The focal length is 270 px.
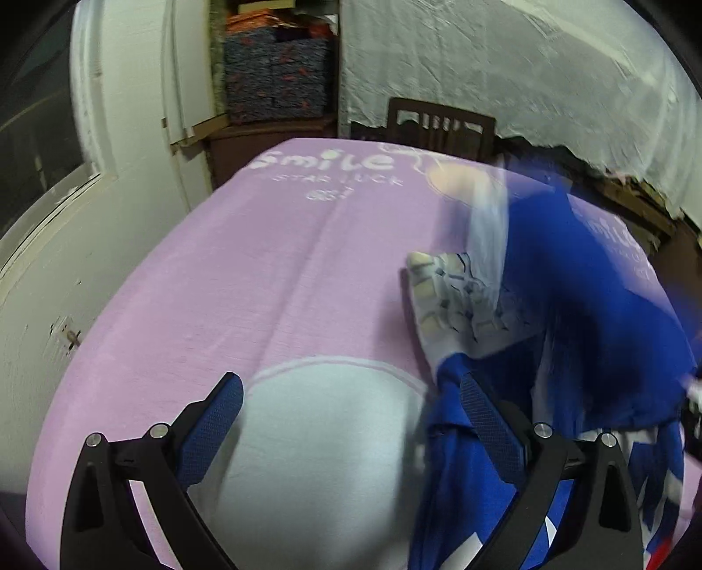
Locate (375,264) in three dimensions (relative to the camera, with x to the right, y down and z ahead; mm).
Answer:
(21, -30, 245)

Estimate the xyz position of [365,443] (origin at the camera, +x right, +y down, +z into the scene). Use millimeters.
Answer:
(7, 83, 137)

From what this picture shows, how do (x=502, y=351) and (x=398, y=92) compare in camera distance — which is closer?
(x=502, y=351)

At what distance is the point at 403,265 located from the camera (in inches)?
9.65

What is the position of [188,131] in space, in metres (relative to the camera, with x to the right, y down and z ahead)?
(-0.695, -0.705, 0.831)

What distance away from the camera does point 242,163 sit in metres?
1.05

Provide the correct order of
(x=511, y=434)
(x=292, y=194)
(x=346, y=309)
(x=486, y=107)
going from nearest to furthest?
1. (x=511, y=434)
2. (x=346, y=309)
3. (x=292, y=194)
4. (x=486, y=107)

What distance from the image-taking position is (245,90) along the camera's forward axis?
3.025 ft

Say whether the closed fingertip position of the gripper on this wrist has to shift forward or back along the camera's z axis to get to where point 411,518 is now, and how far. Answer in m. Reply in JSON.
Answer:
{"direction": "back", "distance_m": 0.025}

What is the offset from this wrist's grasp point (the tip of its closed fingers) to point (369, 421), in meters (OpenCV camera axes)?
(0.010, 0.038, 0.017)

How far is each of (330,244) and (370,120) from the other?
2.775 feet

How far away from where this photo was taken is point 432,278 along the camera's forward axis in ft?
0.68

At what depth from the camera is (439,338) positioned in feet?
0.56

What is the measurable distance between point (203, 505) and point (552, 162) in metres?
1.36

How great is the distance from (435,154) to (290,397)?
0.50 m

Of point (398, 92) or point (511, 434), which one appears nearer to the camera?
point (511, 434)

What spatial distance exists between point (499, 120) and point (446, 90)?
0.768 feet

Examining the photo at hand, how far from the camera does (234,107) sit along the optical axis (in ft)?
3.23

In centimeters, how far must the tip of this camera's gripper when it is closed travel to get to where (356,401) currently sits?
3.9

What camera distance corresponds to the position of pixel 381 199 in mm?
332

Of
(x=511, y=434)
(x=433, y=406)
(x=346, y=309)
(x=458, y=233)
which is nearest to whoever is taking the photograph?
(x=511, y=434)

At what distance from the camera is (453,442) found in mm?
125

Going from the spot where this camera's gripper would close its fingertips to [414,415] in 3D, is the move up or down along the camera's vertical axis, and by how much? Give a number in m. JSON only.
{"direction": "down", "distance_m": 0.037}

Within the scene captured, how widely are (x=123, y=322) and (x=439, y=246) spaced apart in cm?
32.5

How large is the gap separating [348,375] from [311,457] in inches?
2.27

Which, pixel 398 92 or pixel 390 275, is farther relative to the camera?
pixel 398 92

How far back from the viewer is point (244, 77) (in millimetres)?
872
